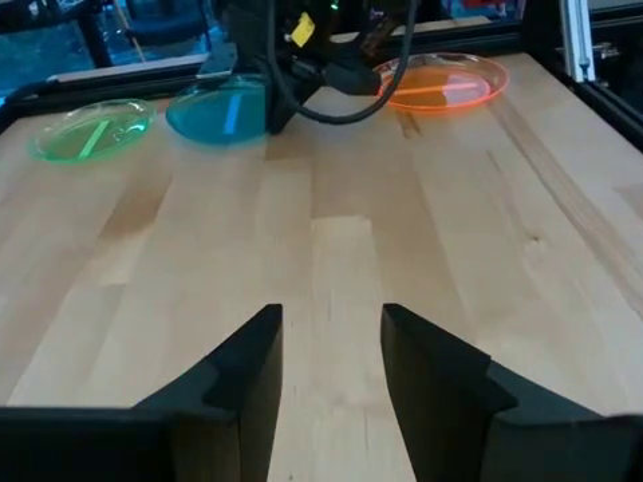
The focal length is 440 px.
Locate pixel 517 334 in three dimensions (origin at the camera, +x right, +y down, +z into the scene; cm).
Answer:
(11.5, 5.5, 26.2)

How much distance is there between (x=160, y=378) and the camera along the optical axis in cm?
25.8

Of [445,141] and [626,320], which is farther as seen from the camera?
[445,141]

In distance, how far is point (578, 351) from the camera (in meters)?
0.251

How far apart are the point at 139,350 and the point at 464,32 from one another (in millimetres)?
577

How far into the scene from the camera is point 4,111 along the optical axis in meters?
0.594

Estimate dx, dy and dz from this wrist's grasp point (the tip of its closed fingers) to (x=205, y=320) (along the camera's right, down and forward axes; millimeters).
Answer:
(-81, 34, 179)

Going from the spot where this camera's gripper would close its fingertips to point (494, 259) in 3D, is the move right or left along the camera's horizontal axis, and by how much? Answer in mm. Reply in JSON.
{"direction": "right", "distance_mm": 118}

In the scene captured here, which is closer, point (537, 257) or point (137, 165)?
point (537, 257)

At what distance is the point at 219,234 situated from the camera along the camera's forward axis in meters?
0.357

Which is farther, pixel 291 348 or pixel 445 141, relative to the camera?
pixel 445 141

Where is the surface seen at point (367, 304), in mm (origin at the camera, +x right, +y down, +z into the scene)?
(30, 42, 289)

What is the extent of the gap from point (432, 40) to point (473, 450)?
62.9cm

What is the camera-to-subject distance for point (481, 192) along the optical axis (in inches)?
14.50

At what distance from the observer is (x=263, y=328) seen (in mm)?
87

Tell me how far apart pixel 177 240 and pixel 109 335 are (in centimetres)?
10.0

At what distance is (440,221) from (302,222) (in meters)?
0.109

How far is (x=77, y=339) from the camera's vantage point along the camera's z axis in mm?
286

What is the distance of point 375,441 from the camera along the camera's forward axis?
22.1 centimetres

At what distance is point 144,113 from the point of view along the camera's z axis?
0.561 meters

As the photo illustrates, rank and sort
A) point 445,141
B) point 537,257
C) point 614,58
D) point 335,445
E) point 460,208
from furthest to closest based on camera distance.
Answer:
1. point 614,58
2. point 445,141
3. point 460,208
4. point 537,257
5. point 335,445

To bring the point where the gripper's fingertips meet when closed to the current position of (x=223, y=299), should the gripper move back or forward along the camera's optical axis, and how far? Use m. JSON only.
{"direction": "forward", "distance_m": 0.193}

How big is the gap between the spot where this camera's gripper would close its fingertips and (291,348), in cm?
16.5

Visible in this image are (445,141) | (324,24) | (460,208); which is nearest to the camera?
(460,208)

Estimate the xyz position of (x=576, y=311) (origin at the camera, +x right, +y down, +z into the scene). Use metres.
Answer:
(0.153, 0.043, 0.271)

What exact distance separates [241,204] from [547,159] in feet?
0.894

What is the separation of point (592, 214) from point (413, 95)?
0.249 m
